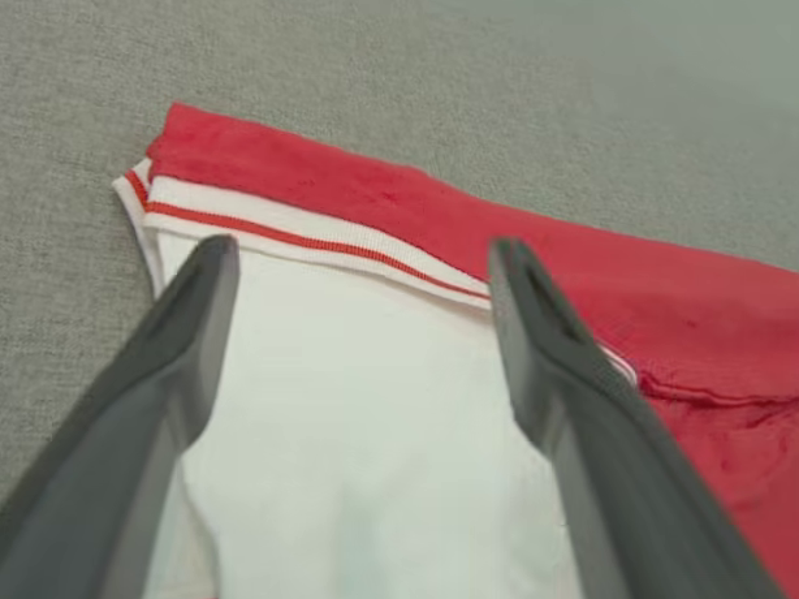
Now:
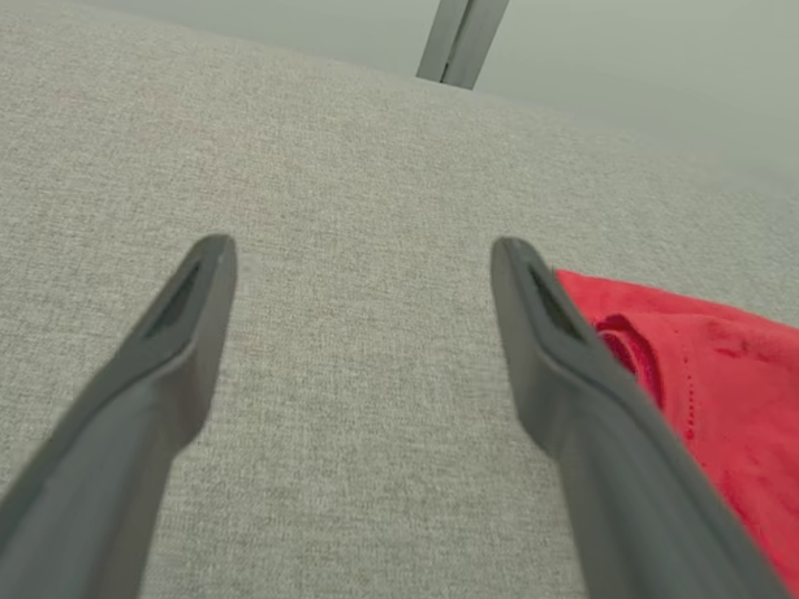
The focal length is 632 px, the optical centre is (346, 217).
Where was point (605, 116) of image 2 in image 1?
[524, 1]
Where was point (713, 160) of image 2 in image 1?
[634, 60]
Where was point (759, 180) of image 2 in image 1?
[674, 84]
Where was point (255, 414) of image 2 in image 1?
hidden
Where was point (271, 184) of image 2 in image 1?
[183, 52]
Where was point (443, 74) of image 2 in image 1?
out of view
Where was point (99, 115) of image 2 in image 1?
out of view
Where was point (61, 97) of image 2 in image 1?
out of view
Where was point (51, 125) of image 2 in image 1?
out of view
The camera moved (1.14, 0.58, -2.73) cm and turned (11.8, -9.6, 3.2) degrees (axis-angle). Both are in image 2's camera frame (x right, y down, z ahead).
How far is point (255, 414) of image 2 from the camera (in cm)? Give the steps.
In image 1: hidden, so can't triangulate
Depth by eye ≈ 19.9 cm
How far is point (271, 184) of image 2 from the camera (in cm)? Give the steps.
In image 1: (183, 52)
Lens distortion: small
With the camera's turn undone = (183, 52) rotated by (-11.8, 9.6, -3.2) degrees = (291, 195)
Shift in x = 291 - 271 = 20 px
Pixels from centre = 291 - 346 = -55 px
Depth = (focal length * move right - pixels from centre * move ahead) / shift = (632 * 1.14 - (-55) * (-2.73)) / 20 = (720.48 - 150.15) / 20 = 570.33 / 20 = 28.5 cm
